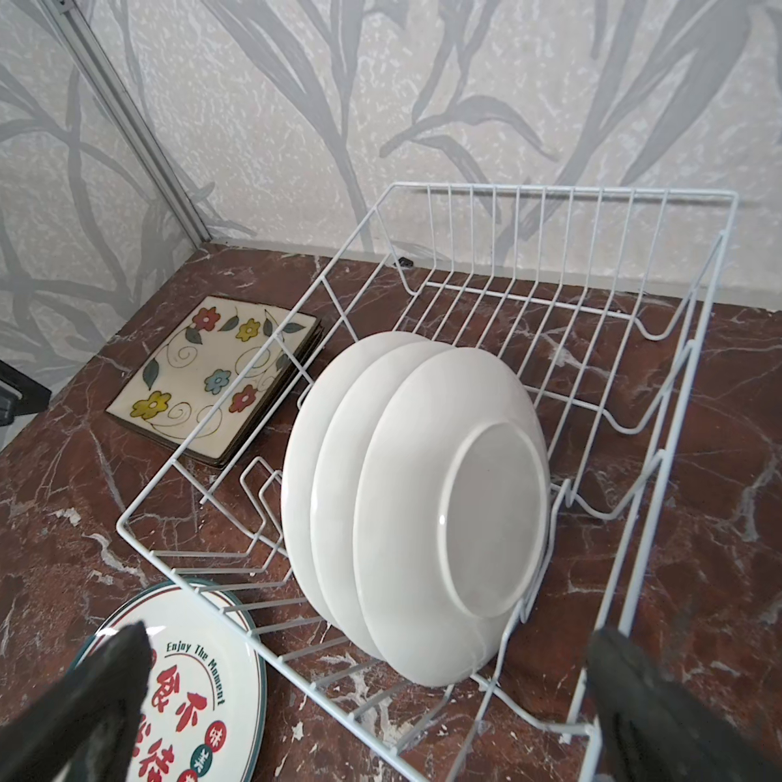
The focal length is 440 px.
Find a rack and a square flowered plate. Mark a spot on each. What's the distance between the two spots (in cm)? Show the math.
Rack: at (535, 272), depth ≈ 54.1 cm
Square flowered plate: at (184, 381), depth ≈ 55.7 cm
Offset in the image plane ≈ 45.6 cm
Depth offset = 55.7 - 54.1 = 1.6 cm
Distance = √(offset in the image plane² + depth offset²) = √(45.6² + 1.6²) = 45.6 cm
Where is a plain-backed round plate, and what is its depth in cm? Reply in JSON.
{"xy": [453, 498], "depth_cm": 24.3}
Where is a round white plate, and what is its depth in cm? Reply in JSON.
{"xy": [201, 728], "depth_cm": 34.3}
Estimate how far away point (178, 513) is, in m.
0.482
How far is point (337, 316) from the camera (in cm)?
59.9
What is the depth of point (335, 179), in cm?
62.8
